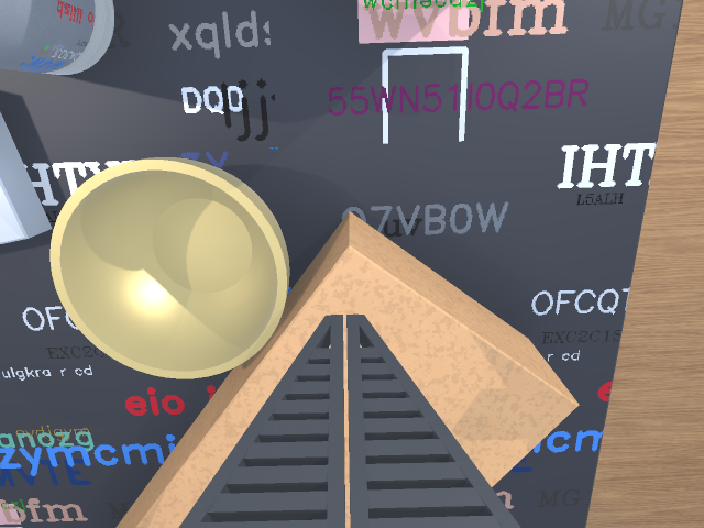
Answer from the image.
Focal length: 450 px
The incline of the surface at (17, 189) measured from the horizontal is 90 degrees.
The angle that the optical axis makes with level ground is 71 degrees.
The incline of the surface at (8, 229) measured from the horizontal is 0 degrees.
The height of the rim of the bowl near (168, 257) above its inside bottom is 4.0 cm.
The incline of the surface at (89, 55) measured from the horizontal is 90 degrees.
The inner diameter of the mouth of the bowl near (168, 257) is 8.2 cm.
